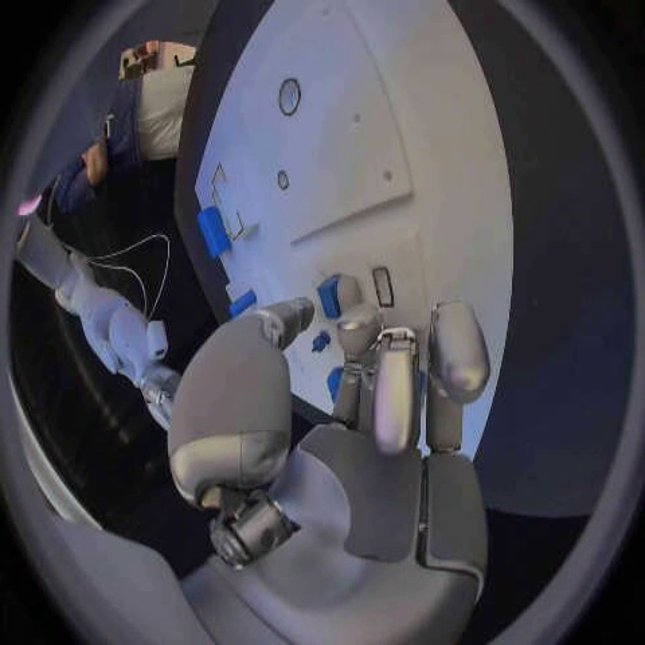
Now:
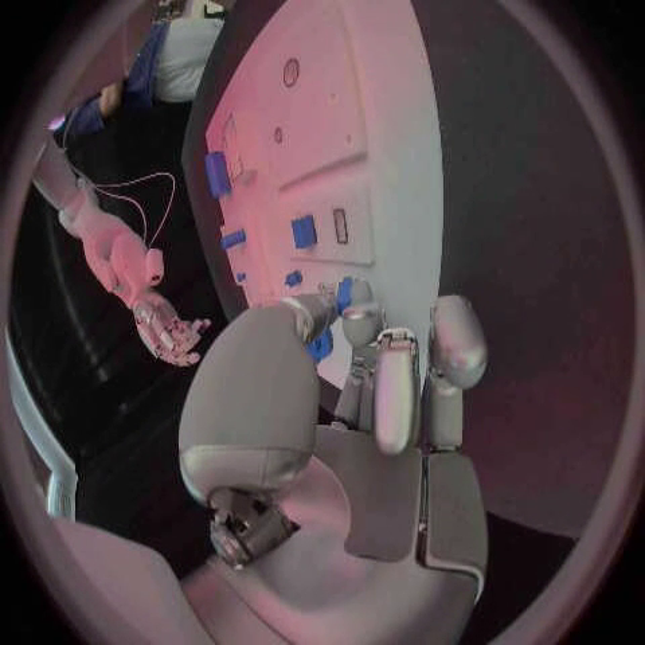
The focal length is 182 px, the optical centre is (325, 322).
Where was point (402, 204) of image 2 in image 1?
[463, 255]
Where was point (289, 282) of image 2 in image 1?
[317, 348]
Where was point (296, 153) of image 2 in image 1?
[311, 201]
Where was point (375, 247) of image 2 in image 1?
[428, 307]
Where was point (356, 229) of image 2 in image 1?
[406, 290]
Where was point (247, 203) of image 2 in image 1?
[253, 262]
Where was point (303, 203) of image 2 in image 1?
[328, 261]
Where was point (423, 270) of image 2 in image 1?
[487, 326]
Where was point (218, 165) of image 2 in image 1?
[213, 223]
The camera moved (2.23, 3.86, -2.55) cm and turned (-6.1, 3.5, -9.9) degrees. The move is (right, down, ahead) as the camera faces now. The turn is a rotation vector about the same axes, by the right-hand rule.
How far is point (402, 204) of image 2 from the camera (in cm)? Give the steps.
In image 1: (463, 255)
Lens distortion: too large to triangulate
Depth by eye ≈ 10.6 cm
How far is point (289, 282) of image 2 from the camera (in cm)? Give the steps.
In image 1: (317, 348)
Lens distortion: too large to triangulate
Depth by eye ≈ 21.5 cm
